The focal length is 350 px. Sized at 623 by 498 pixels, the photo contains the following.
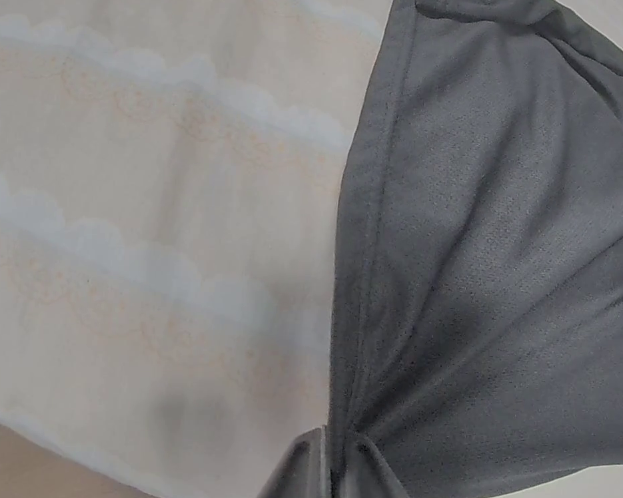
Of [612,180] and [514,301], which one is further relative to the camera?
[612,180]

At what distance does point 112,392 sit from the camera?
0.338 ft

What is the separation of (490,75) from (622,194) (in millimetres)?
105

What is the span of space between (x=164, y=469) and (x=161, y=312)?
55mm

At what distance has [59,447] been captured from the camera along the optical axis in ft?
0.318

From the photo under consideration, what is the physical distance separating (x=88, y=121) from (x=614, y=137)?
0.292 meters

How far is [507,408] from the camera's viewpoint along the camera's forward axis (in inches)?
4.91

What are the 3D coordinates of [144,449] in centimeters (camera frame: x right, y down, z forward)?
(-5.8, 6.8, 10.1)

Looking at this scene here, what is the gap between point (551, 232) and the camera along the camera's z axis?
142 mm

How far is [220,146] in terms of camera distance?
0.130m

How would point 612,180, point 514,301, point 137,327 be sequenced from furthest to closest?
1. point 612,180
2. point 514,301
3. point 137,327

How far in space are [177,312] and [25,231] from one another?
0.220ft

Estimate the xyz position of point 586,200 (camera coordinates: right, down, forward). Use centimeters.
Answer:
(14.5, -2.7, 15.1)

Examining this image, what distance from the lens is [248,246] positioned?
0.401 ft

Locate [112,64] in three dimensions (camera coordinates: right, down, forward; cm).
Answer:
(-8.7, -8.1, 13.0)

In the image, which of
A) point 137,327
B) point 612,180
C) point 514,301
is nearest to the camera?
point 137,327

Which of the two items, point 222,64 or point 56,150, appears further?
point 222,64

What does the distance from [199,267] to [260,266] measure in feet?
0.070

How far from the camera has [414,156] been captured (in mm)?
141

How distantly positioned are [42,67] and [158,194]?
0.090 meters

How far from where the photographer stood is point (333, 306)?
4.74 inches

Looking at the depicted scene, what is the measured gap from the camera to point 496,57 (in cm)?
16.9

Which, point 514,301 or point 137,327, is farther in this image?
point 514,301
